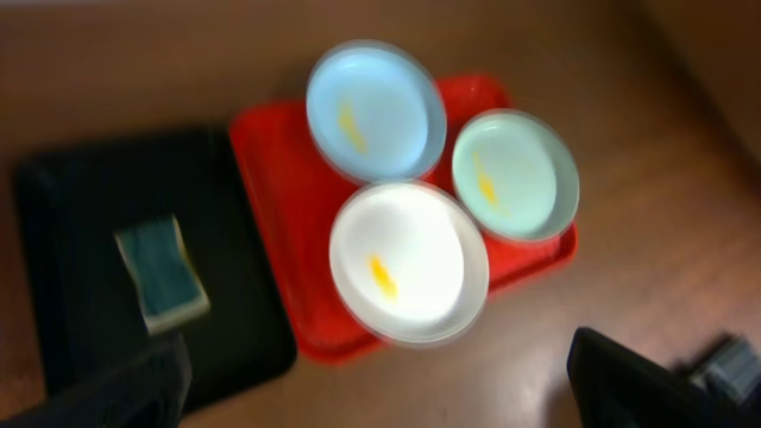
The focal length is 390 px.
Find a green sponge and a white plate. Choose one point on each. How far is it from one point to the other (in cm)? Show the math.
Green sponge: at (161, 274), depth ~ 35.3 cm
White plate: at (408, 262), depth ~ 45.1 cm
Gap in the image plane ~ 23.5 cm
Depth gap = 45.1 - 35.3 = 9.8 cm
Straight-line distance = sqrt(gap in the image plane**2 + depth gap**2) = sqrt(23.5**2 + 9.8**2) = 25.5 cm
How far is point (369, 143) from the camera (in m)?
0.496
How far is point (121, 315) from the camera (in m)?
0.352
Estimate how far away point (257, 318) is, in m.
0.386
